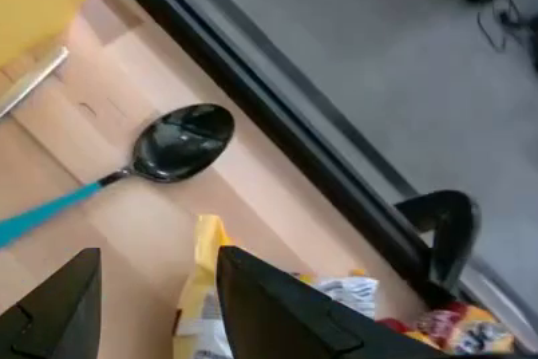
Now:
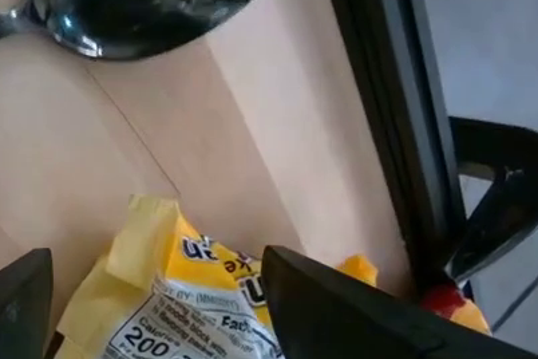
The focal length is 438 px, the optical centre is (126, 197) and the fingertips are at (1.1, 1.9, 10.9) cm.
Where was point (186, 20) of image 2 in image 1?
[205, 152]
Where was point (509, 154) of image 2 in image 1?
[436, 207]
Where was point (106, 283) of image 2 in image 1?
[198, 275]
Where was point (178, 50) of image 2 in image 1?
[204, 172]
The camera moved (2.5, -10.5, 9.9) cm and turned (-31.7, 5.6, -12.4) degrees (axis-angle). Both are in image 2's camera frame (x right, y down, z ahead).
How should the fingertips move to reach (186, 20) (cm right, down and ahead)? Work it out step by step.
Same point in image 1: (205, 152)
Lens distortion: small
With the camera's turn undone = (205, 152) rotated by (31.7, -5.6, 12.4) degrees = (214, -114)
Shift in y = -114 - 20 = -134 px
Pixels from centre = -114 - 197 = -311 px
Depth = (focal length * move down - pixels from centre * move ahead) / shift = (438 * (-10.5) - (-311) * 9.9) / (-134) = (-4599 - (-3078.9)) / (-134) = -1520.1 / (-134) = 11.3 cm
Right of the camera = (x - centre x) * depth / focal length = (186 - 126) * 11.3 / 438 = 1.5 cm
Down from the camera = (y - centre y) * depth / focal length = (20 - 197) * 11.3 / 438 = -4.6 cm
From the fingertips = (right, down, depth) - fingertips = (1.5, -4.6, 11.3) - (1.1, 1.9, 10.9) = (0.4, -6.5, 0.4) cm
Would the fingertips close on that exact spot? no
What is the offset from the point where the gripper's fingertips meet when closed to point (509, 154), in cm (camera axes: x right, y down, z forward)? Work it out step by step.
Same point in image 1: (436, 207)
Lens distortion: small
With the camera's turn undone = (436, 207) rotated by (31.7, -5.6, 12.4) degrees = (421, 22)
Shift in y = 22 - 154 = -132 px
Pixels from centre = 22 - 197 = -175 px
Depth = (focal length * move down - pixels from centre * move ahead) / shift = (438 * (-10.5) - (-175) * 9.9) / (-132) = (-4599 - (-1732.5)) / (-132) = -2866.5 / (-132) = 21.7 cm
Right of the camera ≈ 19.3 cm
Down from the camera ≈ -2.1 cm
From the fingertips = (right, down, depth) - fingertips = (19.3, -2.1, 21.7) - (1.1, 1.9, 10.9) = (18.2, -4.0, 10.8) cm
Would the fingertips close on that exact spot? no
